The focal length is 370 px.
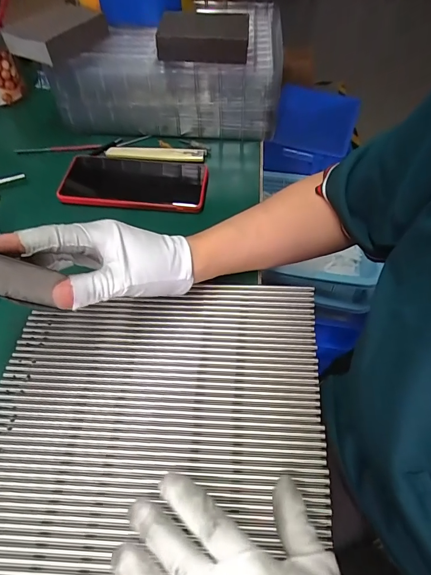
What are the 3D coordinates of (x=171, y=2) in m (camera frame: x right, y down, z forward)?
(-0.051, -0.335, 0.435)

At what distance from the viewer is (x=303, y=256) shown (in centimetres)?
36.9

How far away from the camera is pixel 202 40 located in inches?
15.41

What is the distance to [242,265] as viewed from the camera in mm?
346

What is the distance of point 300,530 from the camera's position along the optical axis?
0.675 feet

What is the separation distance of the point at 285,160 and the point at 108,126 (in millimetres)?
844

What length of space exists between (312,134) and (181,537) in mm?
1325

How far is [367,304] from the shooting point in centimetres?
73.9

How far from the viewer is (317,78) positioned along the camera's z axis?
81.33 inches

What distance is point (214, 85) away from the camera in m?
0.438

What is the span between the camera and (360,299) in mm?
749

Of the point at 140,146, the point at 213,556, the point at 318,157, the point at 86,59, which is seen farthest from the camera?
the point at 318,157

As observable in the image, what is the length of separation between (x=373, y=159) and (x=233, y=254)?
0.142 metres

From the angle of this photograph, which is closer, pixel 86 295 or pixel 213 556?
pixel 213 556

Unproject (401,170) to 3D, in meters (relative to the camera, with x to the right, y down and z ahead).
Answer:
(0.131, -0.083, 0.258)

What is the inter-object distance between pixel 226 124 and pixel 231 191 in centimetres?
8.9

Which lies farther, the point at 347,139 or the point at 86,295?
the point at 347,139

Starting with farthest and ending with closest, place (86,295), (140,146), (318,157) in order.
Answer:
(318,157)
(140,146)
(86,295)

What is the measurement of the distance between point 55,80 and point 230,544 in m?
0.500

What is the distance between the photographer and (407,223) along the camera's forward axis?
0.809 ft

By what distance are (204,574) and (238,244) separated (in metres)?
0.232

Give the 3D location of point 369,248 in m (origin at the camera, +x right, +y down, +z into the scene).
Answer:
(0.139, -0.036, 0.332)

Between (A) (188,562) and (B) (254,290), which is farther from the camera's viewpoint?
(B) (254,290)
